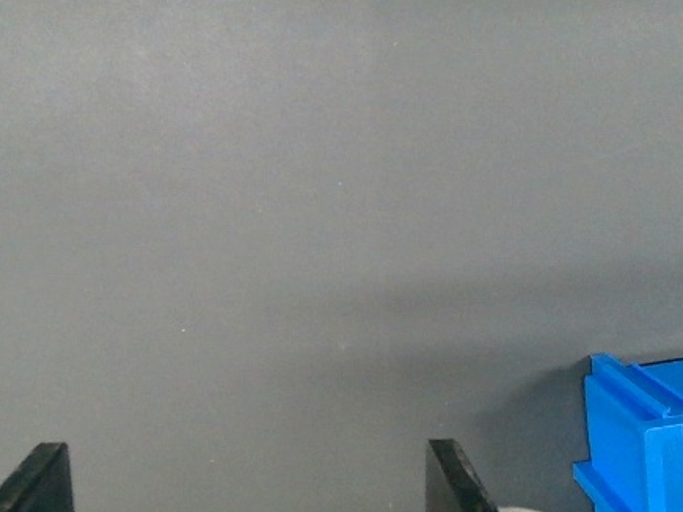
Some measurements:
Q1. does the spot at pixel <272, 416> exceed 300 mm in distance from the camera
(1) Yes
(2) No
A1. 1

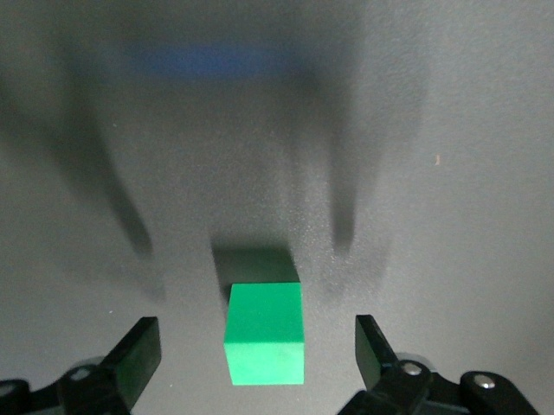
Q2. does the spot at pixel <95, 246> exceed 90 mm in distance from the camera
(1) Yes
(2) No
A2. 1

